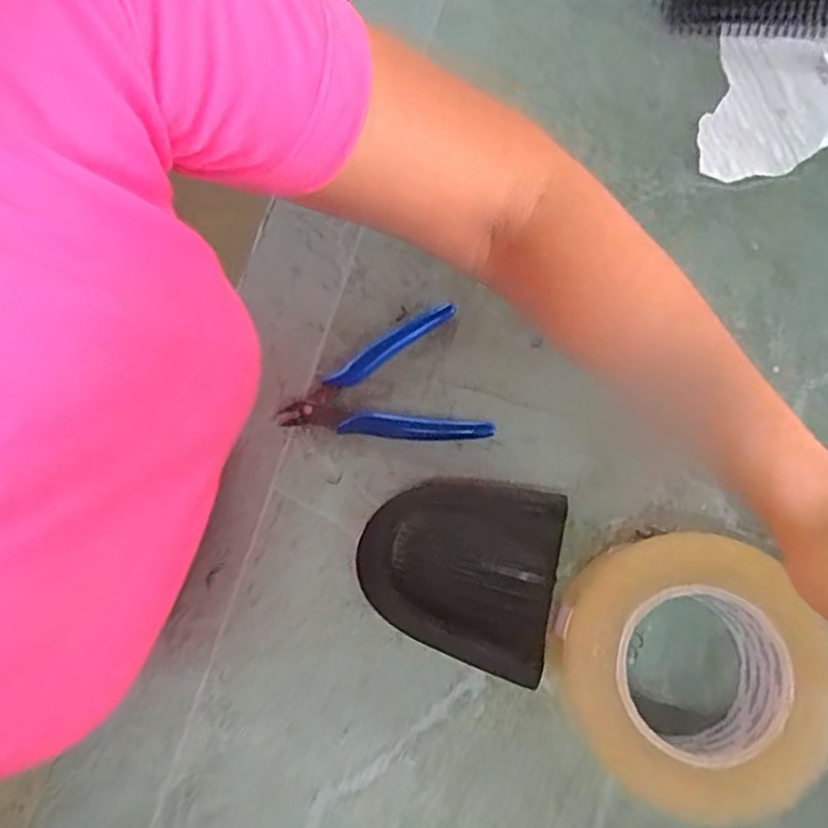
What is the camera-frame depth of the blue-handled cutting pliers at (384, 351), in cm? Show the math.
Edge pixels: (279, 424), (492, 424)
Real span across the line of sight ≈ 12.8 cm
Span in pixels = 492 - 279 = 213 px
Focal length ≈ 680 px
Distance from the camera = focal length × real span / span in pixels = 680 × 12.8 / 213 = 40.9 cm
